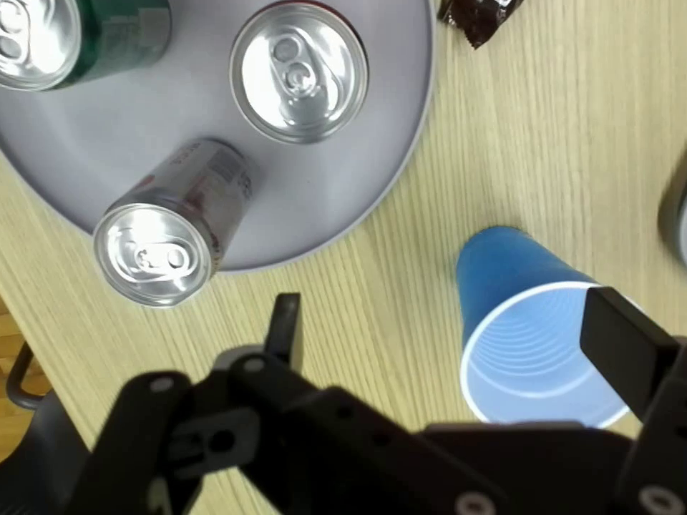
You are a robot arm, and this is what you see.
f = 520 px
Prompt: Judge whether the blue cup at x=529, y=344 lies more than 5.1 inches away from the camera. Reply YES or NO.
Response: YES.

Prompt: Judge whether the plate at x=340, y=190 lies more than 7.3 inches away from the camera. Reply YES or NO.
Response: YES.

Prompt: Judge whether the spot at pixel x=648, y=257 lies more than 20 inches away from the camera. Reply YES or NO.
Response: NO.

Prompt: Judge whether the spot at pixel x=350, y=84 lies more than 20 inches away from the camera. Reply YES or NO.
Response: NO.

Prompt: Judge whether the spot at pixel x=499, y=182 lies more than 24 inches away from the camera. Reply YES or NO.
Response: NO.

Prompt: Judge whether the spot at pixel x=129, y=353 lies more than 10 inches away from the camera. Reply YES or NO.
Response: YES.

